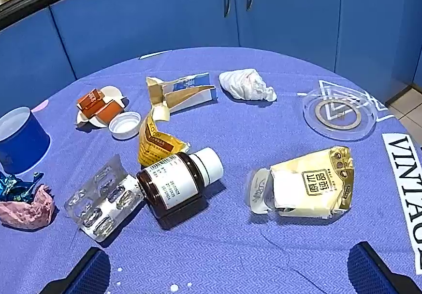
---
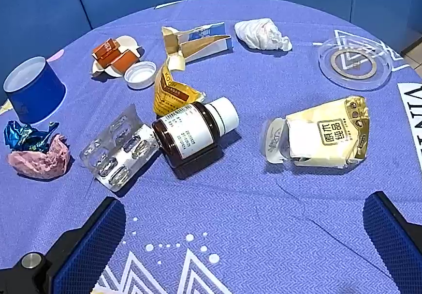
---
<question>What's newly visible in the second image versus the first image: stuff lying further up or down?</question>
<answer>Down</answer>
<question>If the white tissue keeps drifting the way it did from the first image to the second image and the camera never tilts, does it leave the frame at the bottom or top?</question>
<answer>Top</answer>
